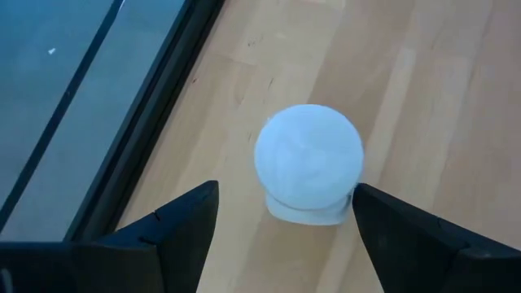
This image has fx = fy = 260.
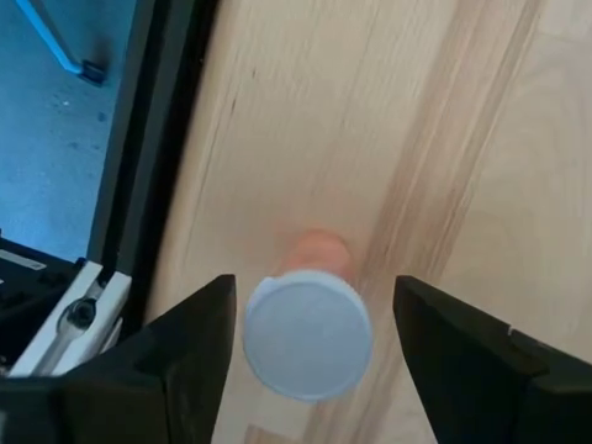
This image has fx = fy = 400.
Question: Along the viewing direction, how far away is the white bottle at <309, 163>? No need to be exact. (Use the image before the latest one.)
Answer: 4 inches

